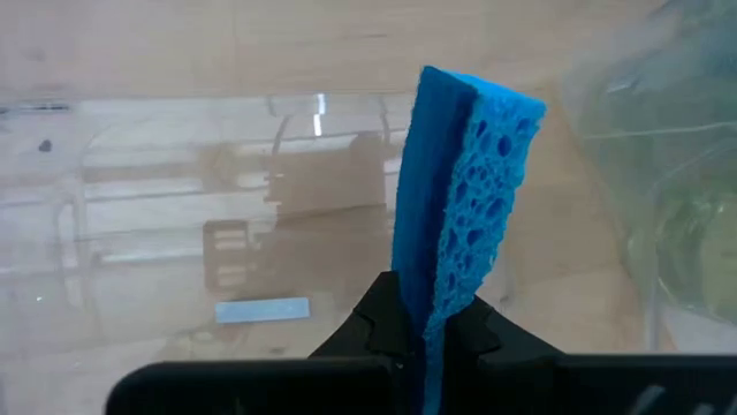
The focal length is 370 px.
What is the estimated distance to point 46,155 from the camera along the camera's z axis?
0.140 metres

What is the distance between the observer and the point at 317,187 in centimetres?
15.9

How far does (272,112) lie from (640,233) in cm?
19.2

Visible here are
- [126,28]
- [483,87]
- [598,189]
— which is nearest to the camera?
[483,87]

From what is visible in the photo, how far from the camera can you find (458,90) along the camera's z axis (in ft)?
0.215

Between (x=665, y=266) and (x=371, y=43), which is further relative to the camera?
(x=665, y=266)

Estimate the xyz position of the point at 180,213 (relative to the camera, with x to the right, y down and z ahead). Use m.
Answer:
(-0.077, 0.001, 0.150)

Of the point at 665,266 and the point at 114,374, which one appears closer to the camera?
the point at 114,374

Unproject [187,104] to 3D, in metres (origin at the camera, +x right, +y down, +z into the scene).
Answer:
(-0.073, -0.042, 0.147)

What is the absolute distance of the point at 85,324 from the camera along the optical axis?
147 mm

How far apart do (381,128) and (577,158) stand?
99 millimetres

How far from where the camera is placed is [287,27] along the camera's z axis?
152 mm

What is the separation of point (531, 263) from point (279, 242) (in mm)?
121

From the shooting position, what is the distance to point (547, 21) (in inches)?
6.82

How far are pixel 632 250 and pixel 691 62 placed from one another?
101mm

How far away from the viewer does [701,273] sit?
200 millimetres

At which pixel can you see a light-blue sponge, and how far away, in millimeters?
(462, 197), 68 millimeters

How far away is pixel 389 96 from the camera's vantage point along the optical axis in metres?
0.163
